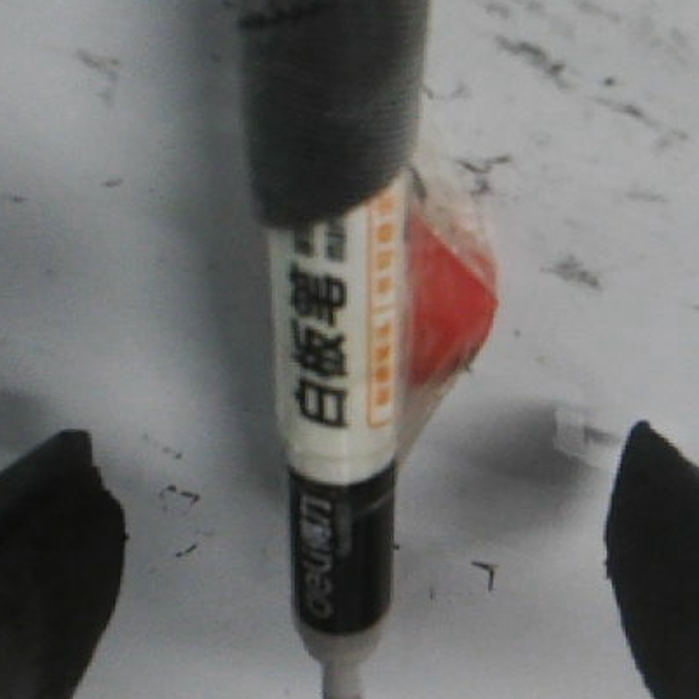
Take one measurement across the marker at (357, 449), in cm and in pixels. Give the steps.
Actual size ≈ 1.4 cm
Edge pixels: (287, 447), (396, 451)
Size in pixels = √((396 - 287)² + (451 - 447)²) = 109 px
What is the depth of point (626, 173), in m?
0.11
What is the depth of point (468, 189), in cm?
11.1
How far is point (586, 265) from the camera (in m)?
0.12
